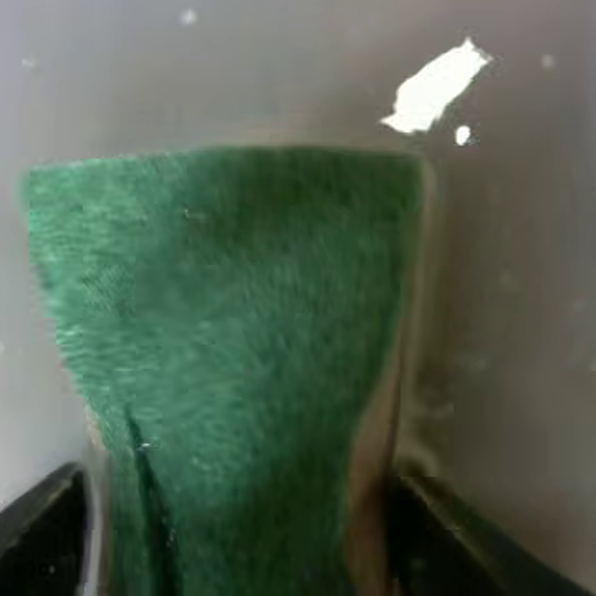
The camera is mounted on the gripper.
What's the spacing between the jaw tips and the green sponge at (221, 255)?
I estimate 4.6 cm.
